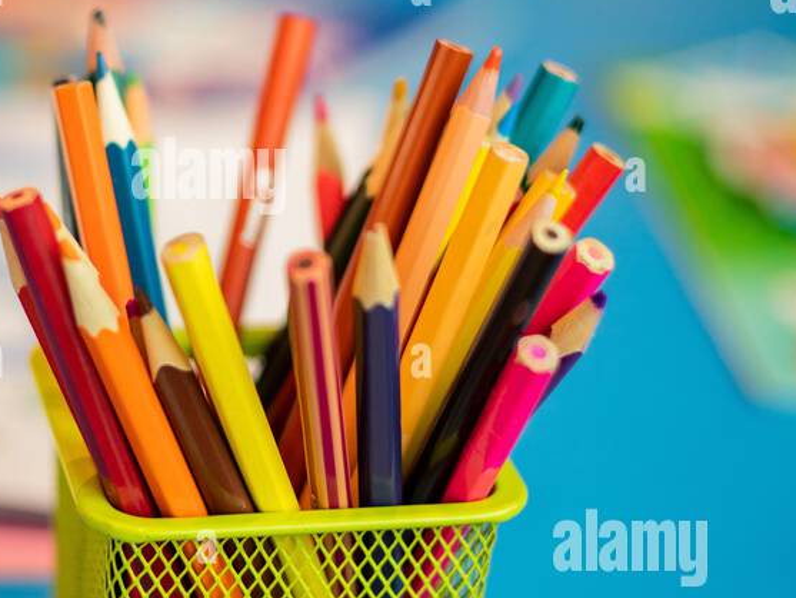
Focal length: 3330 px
Q: Work out whether pixel x=615, y=487 or the blue pencil at x=379, y=471 is the more distant one. Answer in a sentence.
A: Given pixel x=615, y=487 and the blue pencil at x=379, y=471, the farther one from the lens is pixel x=615, y=487.
Q: Does the orange pencil at x=393, y=221 fall at a range of less than 30 centimeters from the camera?
A: No
Q: Pick the nearer of pixel x=135, y=334 and pixel x=722, y=321. Answer in a sentence.
A: Pixel x=135, y=334 and pixel x=722, y=321 differ in depth, and the closer of them is pixel x=135, y=334.
Q: What's the distance from my viewpoint to the yellow pencil at x=282, y=497 in centimetres? Answer in a sentence.
A: The distance from the camera to the yellow pencil at x=282, y=497 is 72.1 centimeters.
